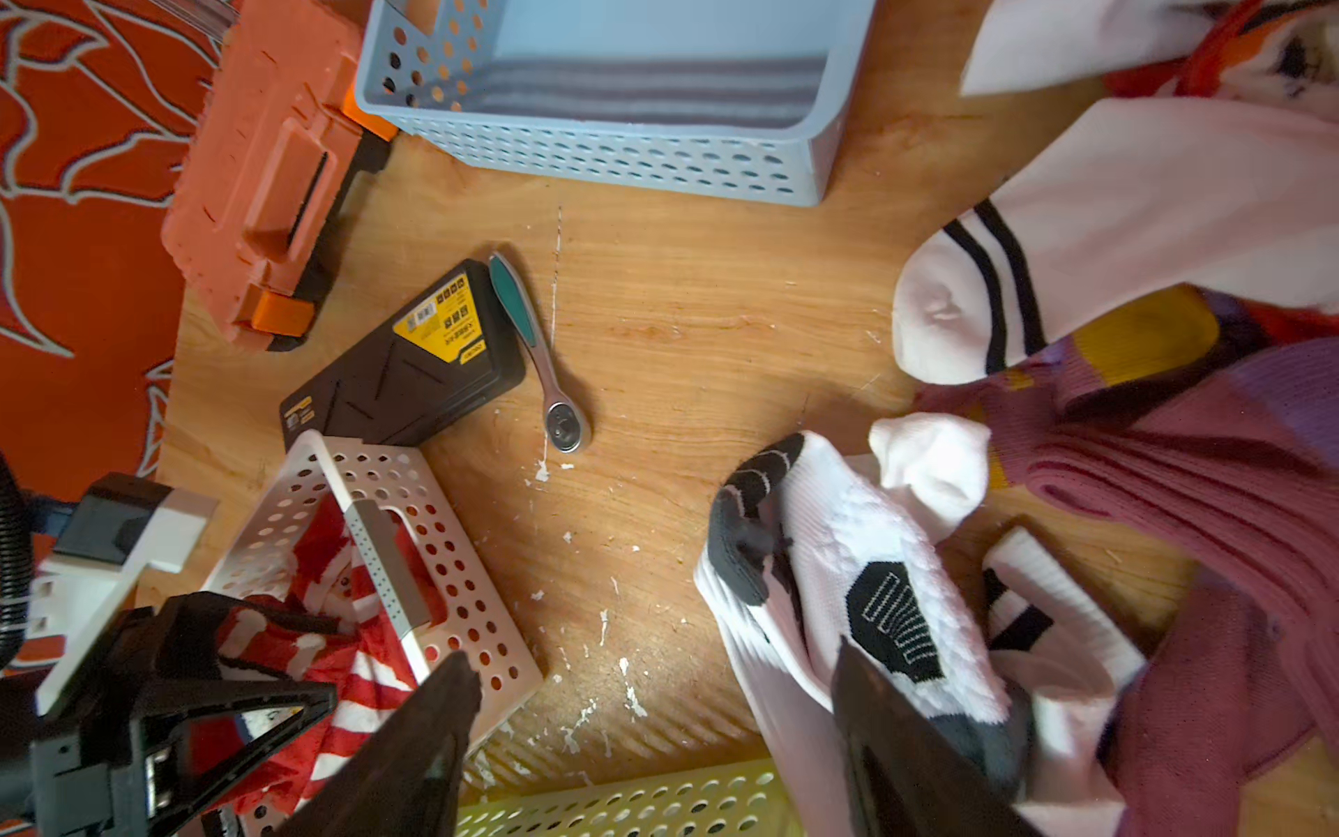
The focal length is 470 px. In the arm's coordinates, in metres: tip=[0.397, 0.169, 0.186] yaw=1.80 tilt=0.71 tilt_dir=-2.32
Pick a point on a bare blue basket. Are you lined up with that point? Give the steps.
Bare blue basket: pixel (694, 97)
Going straight down, the gripper lands at: (784, 555)
Gap right in the image ≈ -0.051 m
Gap up in the image ≈ 0.246 m
Image right, in the arm's axes = (cos(yaw), sin(yaw)) = (cos(1.80), sin(1.80)) = (-0.227, 0.974)
Image up, in the arm's axes = (-sin(yaw), cos(yaw)) = (-0.974, -0.227)
Move = gap right × image right + gap up × image up = -0.051 × (-0.227, 0.974) + 0.246 × (-0.974, -0.227) = (-0.228, -0.106) m
Goal = tip + move = (0.397, 0.169) + (-0.228, -0.106) = (0.169, 0.063) m
Length of the move = √((-0.228)² + (-0.106)²) = 0.251 m
Lined up (within 0.02 m)? 0.251 ≥ 0.02, so no
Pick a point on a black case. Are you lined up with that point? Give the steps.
Black case: pixel (388, 393)
Going straight down, the gripper lands at: (784, 555)
Gap right in the image ≈ -0.294 m
Gap up in the image ≈ 0.086 m
Image right, in the arm's axes = (cos(yaw), sin(yaw)) = (cos(1.80), sin(1.80)) = (-0.227, 0.974)
Image up, in the arm's axes = (-sin(yaw), cos(yaw)) = (-0.974, -0.227)
Move = gap right × image right + gap up × image up = -0.294 × (-0.227, 0.974) + 0.086 × (-0.974, -0.227) = (-0.017, -0.306) m
Goal = tip + move = (0.397, 0.169) + (-0.017, -0.306) = (0.380, -0.137) m
Length of the move = √((-0.017)² + (-0.306)²) = 0.306 m
Lined up (within 0.02 m)? 0.306 ≥ 0.02, so no
